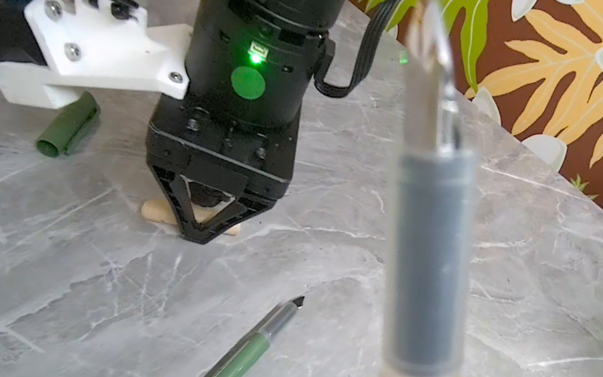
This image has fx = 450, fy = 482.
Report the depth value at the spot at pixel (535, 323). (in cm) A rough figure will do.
35 cm
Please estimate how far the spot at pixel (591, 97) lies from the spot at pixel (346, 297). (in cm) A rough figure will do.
47 cm
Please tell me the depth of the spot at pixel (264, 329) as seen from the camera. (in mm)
273 mm
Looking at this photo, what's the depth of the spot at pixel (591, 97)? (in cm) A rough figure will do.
56 cm
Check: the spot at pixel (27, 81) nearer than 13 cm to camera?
No
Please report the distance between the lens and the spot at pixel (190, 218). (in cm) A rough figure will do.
29 cm
